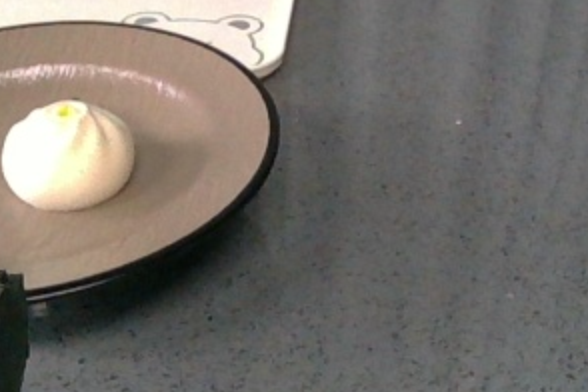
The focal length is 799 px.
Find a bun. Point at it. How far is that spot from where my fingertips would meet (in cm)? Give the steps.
Where the fingertips would meet: pixel (331, 296), depth ≈ 10.0 cm
Bun: pixel (71, 152), depth ≈ 33.4 cm
Ahead = object depth − fingertip depth = 33.4 − 10.0 = 23.4 cm
Right of the fingertips ≈ -9.1 cm
Down from the fingertips ≈ -0.8 cm
Straight-line distance = √(ahead² + right² + down²) = √(23.4² + (-9.1)² + (-0.8)²) = 25.1 cm
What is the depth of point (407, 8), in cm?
59.5
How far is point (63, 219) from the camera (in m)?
0.339
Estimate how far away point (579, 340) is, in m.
0.310
